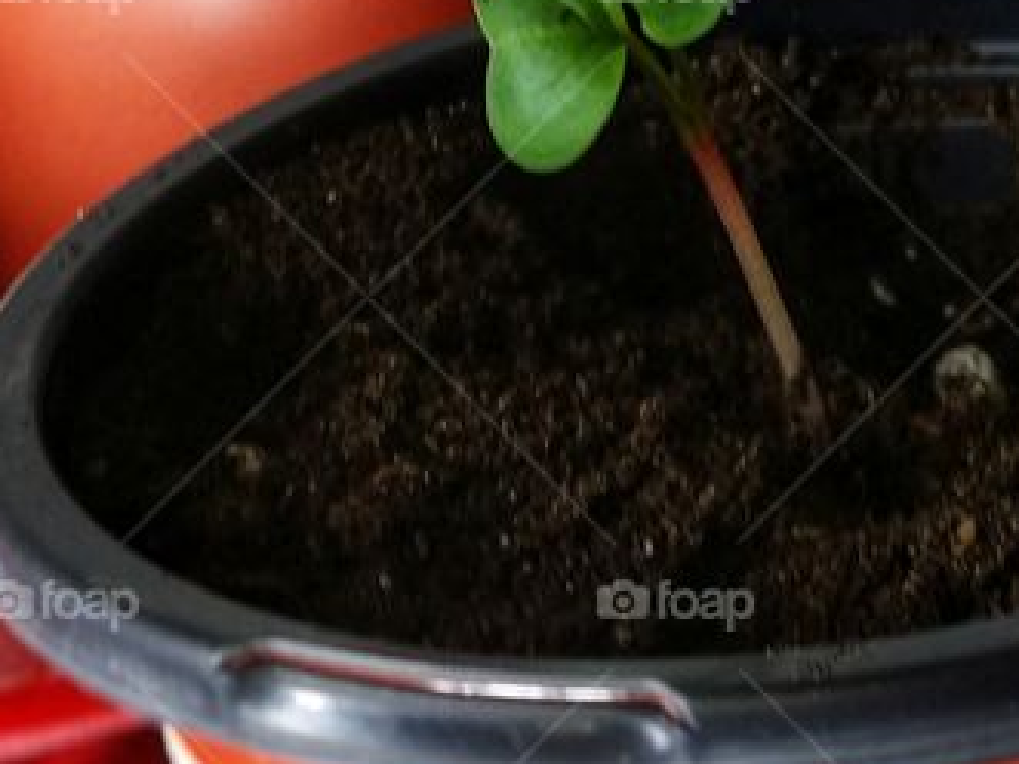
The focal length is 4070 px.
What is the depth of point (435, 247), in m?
0.27
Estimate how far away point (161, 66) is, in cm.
33.3
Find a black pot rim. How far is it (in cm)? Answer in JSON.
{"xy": [906, 673], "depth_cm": 20.9}
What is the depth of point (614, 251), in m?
0.28
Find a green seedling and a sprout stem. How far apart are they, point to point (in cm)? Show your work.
Green seedling: at (608, 32), depth ≈ 25.0 cm
Sprout stem: at (740, 235), depth ≈ 25.9 cm
Gap across the image ≈ 1.5 cm
Depth gap = 25.9 - 25.0 = 0.9 cm
Distance = sqrt(gap across the image^2 + depth gap^2) = sqrt(1.5^2 + 0.9^2) = 1.7 cm
